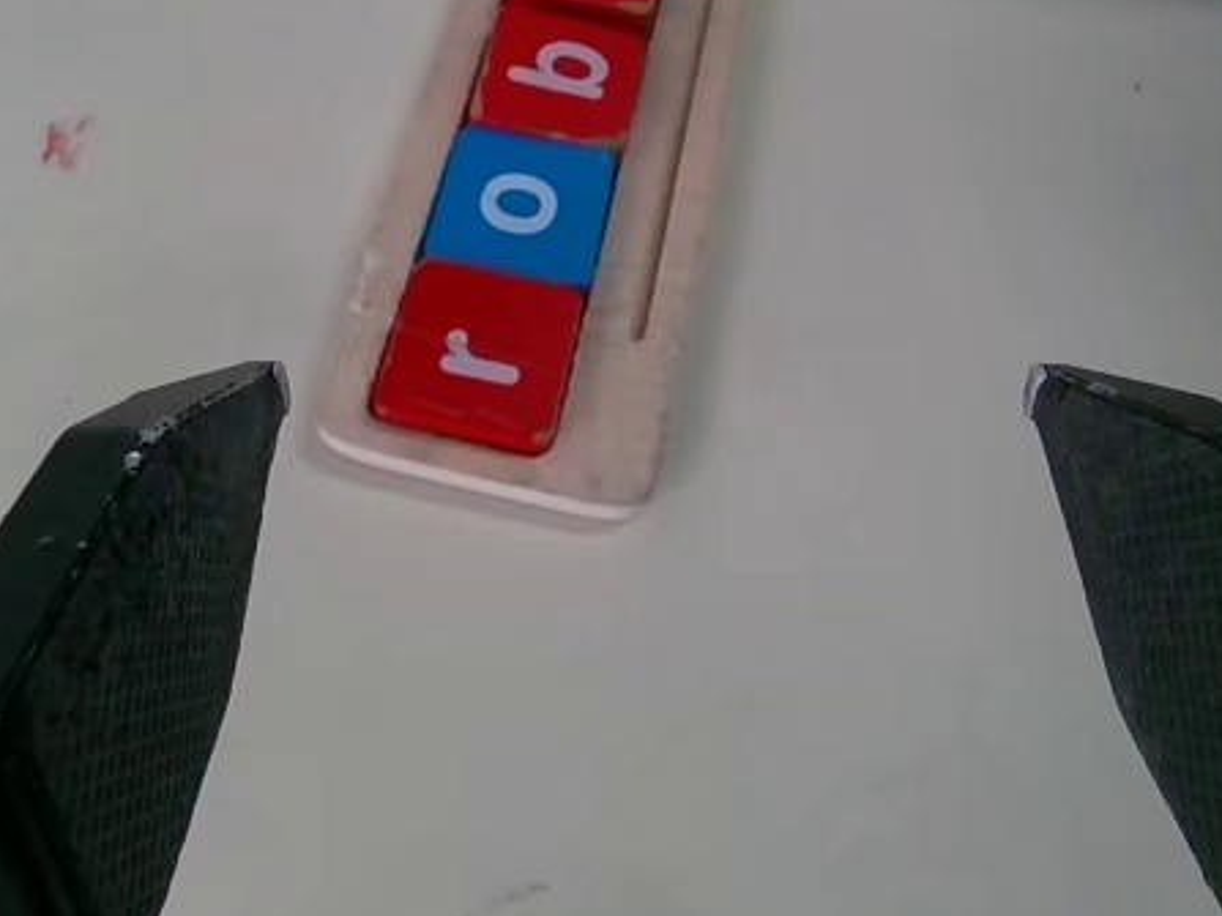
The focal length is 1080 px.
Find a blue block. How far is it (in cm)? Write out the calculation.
Position in the image: (523, 200)
Opposite edges: (441, 189), (602, 221)
Span in pixels = √((602 - 441)² + (221 - 189)²) = 164 px
Actual span ≈ 3.1 cm
Depth = focal length · actual span / span in pixels = 1080 · 3.1 / 164 = 20.4 cm
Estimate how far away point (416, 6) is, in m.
0.235
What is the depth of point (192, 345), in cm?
19.2
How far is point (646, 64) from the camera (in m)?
0.229
